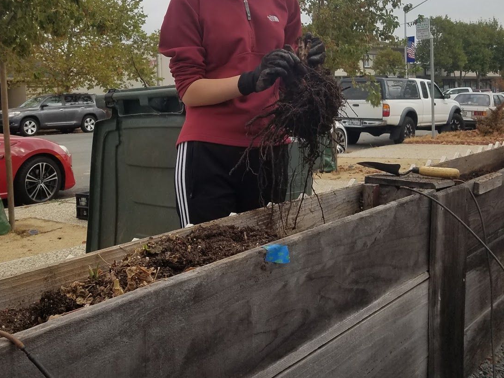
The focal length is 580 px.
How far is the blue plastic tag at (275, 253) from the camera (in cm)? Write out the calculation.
Endpoints: (264, 256), (289, 255)
Actual size ~ 6.8 cm
Apparent size = sqrt((289 - 264)**2 + (256 - 255)**2) = 25 px
Distance = focal length * actual size / apparent size = 580 * 6.8 / 25 = 157.8 cm
